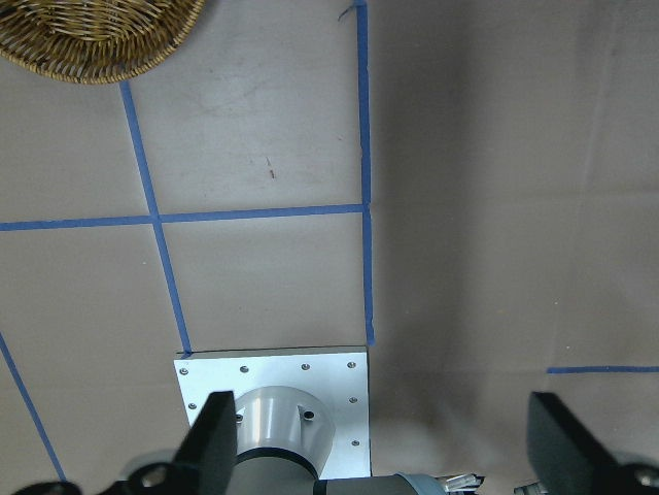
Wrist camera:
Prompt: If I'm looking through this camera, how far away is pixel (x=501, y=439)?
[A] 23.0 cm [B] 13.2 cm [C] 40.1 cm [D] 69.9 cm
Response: D

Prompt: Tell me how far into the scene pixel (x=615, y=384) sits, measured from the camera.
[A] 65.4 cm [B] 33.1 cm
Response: A

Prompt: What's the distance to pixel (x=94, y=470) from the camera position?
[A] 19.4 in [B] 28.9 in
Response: B

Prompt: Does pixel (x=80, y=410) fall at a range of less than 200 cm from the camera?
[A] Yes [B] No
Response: A

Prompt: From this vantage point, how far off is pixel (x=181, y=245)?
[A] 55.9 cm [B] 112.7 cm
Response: A

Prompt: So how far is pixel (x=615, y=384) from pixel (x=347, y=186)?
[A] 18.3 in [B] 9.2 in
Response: A

